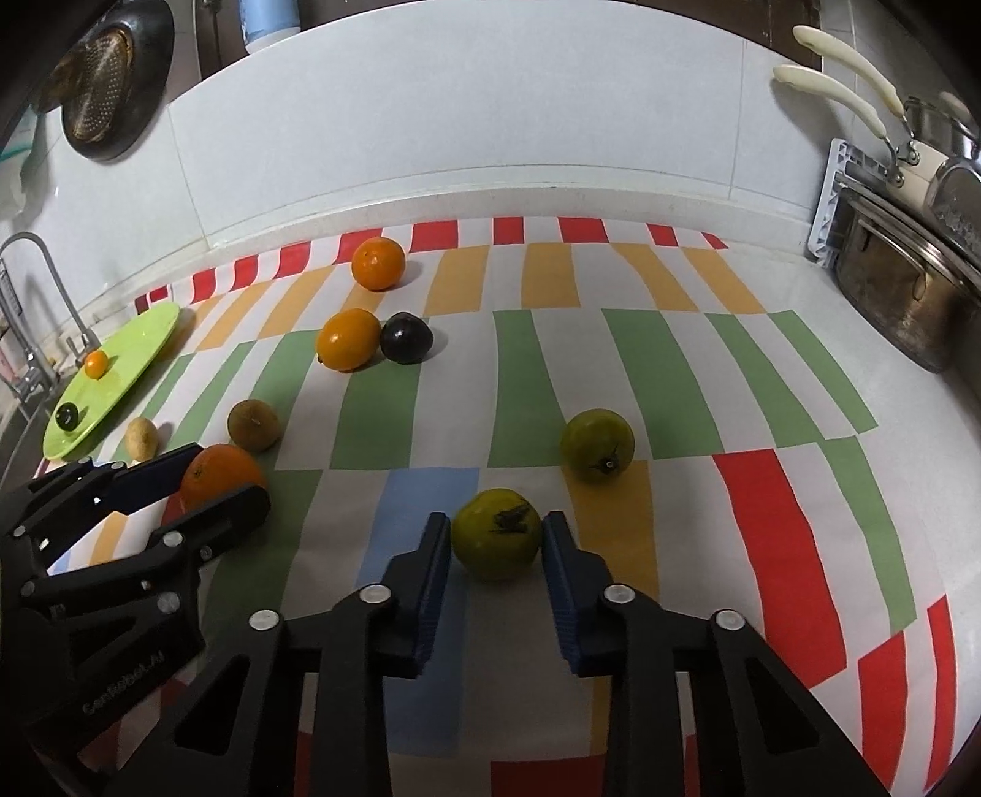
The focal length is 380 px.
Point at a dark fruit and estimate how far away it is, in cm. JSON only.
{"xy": [406, 336], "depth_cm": 18.6}
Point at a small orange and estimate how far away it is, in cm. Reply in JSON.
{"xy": [379, 259], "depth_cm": 23.8}
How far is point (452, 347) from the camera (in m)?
0.205
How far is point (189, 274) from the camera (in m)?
0.316
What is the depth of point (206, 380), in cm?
21.0
